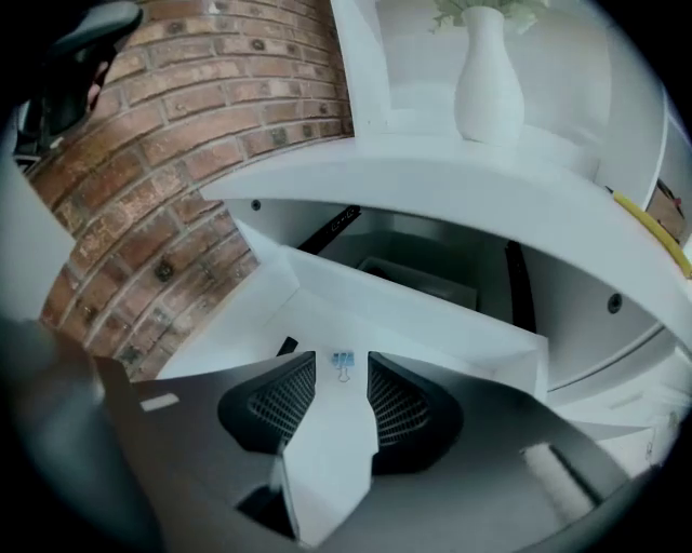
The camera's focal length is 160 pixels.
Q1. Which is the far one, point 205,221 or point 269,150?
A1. point 269,150

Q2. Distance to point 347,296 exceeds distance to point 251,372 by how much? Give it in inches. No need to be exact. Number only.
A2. 6

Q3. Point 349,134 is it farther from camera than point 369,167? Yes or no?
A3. yes

